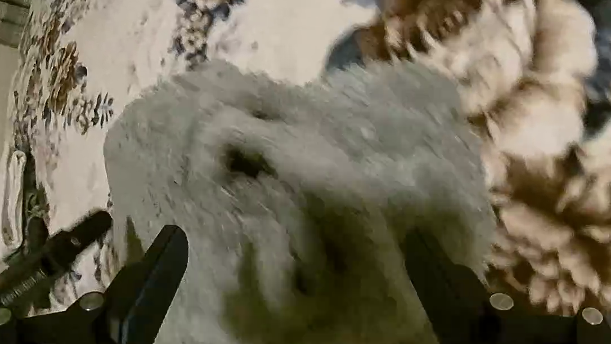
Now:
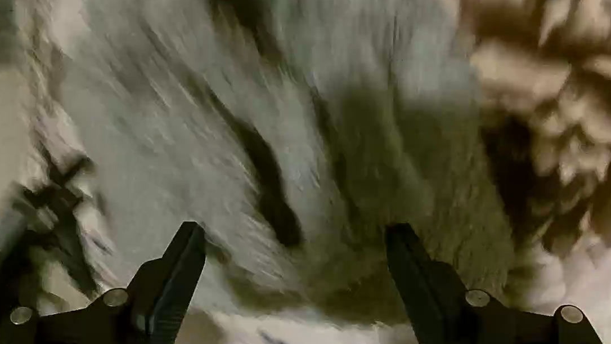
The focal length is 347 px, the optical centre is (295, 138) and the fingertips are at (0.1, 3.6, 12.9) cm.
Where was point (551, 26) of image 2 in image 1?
[567, 200]
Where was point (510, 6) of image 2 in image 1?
[542, 180]
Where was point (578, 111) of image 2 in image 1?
[570, 262]
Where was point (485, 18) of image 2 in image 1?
[522, 186]
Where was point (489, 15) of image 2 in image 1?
[526, 185]
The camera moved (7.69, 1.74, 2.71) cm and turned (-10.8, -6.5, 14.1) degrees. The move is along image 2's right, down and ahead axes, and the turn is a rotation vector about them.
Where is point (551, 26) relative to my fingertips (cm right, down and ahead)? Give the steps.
In image 1: (567, 200)
Lens distortion: too large to triangulate
Estimated depth ≈ 12.9 cm
Right of the camera ≈ 12.6 cm
Down from the camera ≈ -5.5 cm
Offset = (right, down, depth) - fingertips = (12.6, -5.5, 12.9) - (0.1, 3.6, 12.9) = (12.5, -9.1, 0.0) cm
If I closed now, would that point be between the fingertips? no
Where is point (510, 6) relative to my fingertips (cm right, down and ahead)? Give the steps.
In image 1: (542, 180)
Lens distortion: too large to triangulate
Estimated depth ≈ 14.0 cm
Right of the camera ≈ 10.7 cm
Down from the camera ≈ -6.6 cm
Offset = (right, down, depth) - fingertips = (10.7, -6.6, 14.0) - (0.1, 3.6, 12.9) = (10.6, -10.2, 1.1) cm
If I closed now, would that point be between the fingertips? no
